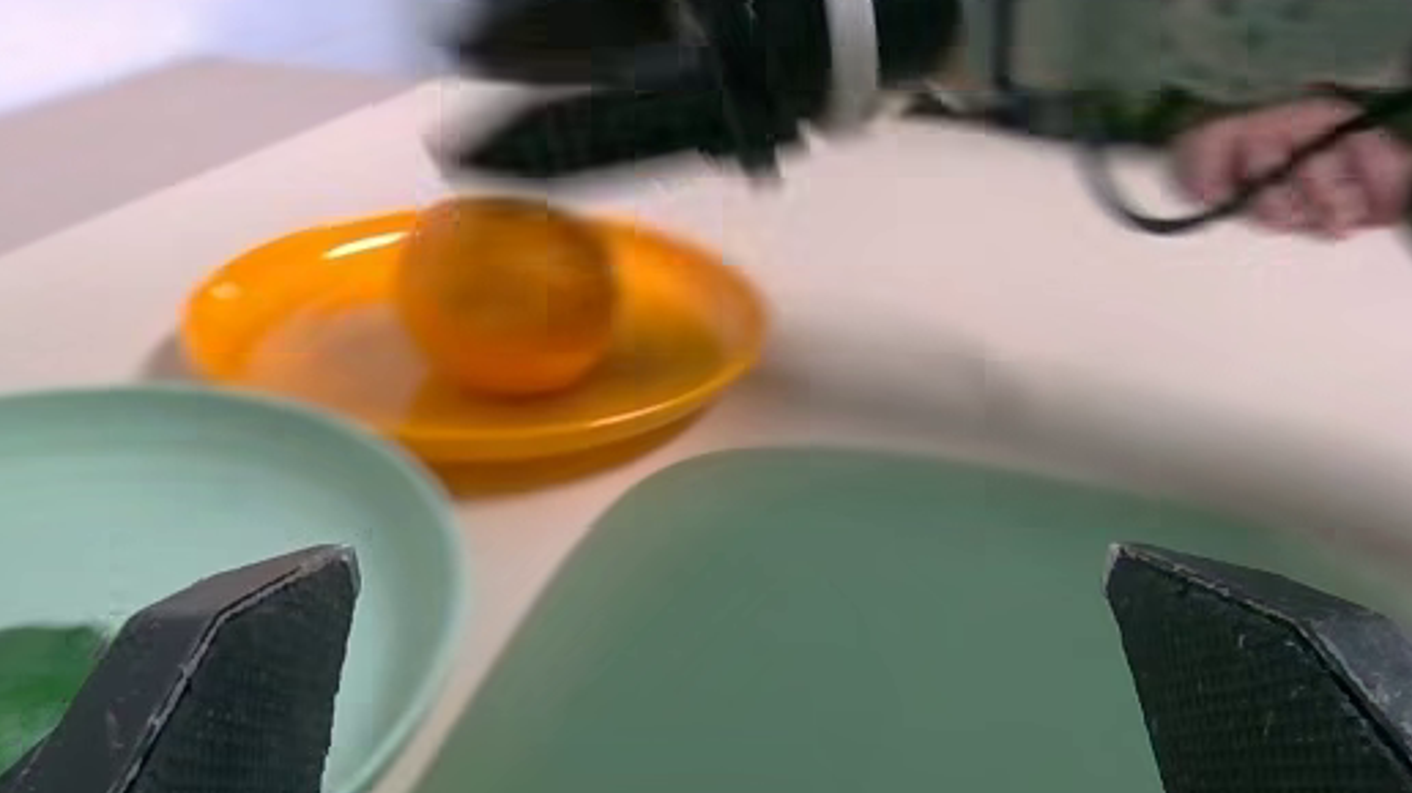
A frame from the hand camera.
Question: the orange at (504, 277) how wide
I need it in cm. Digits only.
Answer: 6.8

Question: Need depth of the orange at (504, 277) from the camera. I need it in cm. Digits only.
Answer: 31.8

